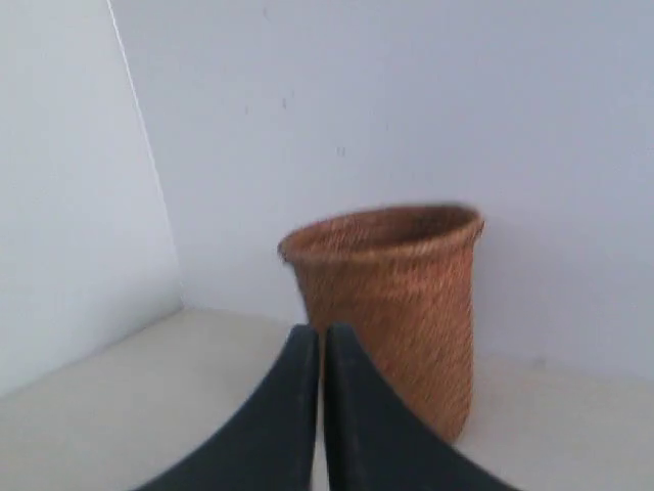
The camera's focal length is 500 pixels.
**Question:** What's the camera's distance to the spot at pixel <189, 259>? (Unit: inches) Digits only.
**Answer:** 47.1

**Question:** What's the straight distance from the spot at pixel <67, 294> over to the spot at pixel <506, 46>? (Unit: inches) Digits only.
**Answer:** 35.9

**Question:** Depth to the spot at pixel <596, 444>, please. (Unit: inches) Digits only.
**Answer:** 22.2

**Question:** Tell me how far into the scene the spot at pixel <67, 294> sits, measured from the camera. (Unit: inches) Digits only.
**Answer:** 40.2

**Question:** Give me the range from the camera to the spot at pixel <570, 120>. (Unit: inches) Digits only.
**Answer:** 24.3

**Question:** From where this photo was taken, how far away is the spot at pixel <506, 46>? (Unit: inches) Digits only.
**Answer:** 25.0

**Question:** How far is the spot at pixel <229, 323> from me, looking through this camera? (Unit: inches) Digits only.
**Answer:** 44.8

